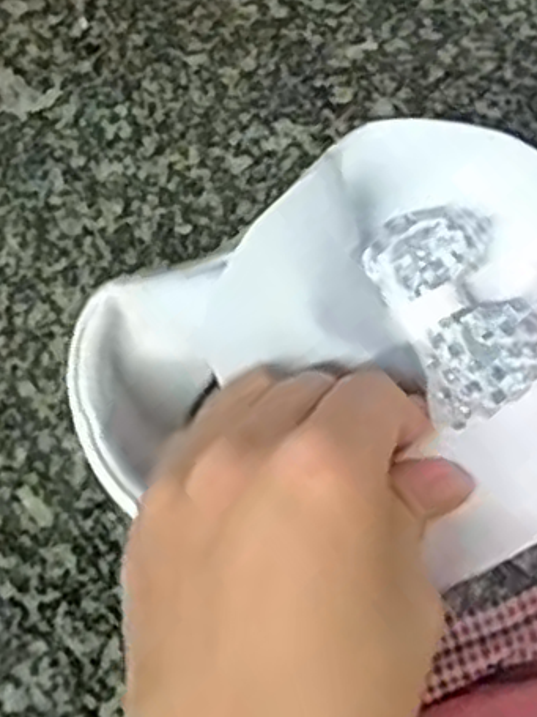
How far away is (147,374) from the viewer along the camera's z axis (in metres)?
0.284

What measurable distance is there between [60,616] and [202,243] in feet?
0.408

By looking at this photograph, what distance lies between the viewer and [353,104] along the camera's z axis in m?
0.338

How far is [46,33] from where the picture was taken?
0.337 meters

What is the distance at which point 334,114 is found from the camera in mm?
336

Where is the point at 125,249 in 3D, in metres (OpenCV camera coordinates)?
(-0.049, -0.037, 0.319)

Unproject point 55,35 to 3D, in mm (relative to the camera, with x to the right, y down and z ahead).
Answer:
(-80, -121, 337)

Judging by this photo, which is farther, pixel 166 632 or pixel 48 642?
pixel 48 642

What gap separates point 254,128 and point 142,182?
45 millimetres

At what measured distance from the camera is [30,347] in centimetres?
31.0

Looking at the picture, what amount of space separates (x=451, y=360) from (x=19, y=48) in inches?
7.89

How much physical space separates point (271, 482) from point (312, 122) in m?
0.178

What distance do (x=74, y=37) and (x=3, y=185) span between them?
0.065 m

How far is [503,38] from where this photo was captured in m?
0.349

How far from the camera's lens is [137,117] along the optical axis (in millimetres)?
331

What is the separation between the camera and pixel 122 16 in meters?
0.340

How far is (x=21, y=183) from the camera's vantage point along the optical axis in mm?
322

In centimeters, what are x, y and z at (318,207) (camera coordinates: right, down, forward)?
(1.3, -4.0, 24.3)
